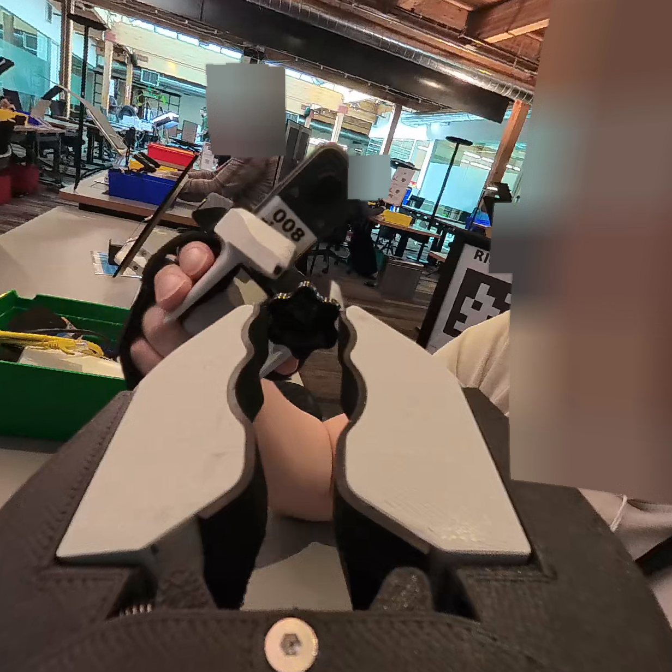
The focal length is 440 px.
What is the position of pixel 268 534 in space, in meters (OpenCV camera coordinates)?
(-0.075, 0.212, 0.461)

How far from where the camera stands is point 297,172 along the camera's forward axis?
0.28m

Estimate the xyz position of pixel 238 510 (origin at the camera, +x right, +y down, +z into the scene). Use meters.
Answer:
(-0.016, 0.028, 0.068)

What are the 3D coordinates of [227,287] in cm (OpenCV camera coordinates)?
(-5.1, -2.2, 19.9)

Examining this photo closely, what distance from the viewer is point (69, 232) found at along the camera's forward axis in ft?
4.63

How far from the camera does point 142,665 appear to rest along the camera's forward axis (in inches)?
1.80

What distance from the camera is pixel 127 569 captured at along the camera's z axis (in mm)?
58

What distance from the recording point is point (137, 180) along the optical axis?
1.88 meters

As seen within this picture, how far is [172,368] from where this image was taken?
9.6 cm

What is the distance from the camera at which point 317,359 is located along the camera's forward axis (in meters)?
2.69

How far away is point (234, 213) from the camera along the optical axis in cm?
17.7

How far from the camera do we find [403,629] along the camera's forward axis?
5.2 cm
